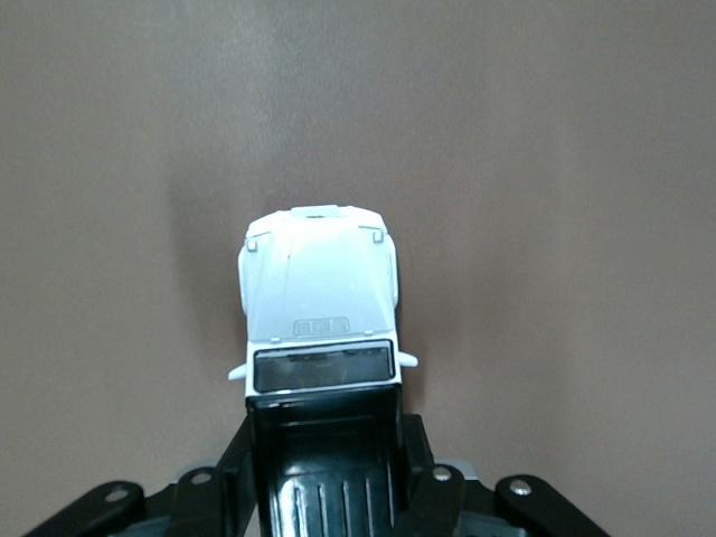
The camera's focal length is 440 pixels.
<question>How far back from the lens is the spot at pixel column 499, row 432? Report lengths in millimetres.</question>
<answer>Approx. 174 millimetres.</answer>
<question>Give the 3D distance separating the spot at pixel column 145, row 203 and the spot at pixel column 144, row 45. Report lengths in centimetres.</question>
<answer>Approx. 5.5 centimetres.</answer>
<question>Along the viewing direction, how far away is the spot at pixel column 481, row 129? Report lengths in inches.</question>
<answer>Approx. 6.3 inches.</answer>
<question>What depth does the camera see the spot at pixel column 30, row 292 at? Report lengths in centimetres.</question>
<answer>Approx. 15.9 centimetres.</answer>
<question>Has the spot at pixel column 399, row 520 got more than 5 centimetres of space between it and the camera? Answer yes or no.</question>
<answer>Yes.</answer>
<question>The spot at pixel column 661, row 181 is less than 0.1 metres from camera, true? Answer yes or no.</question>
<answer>No.</answer>
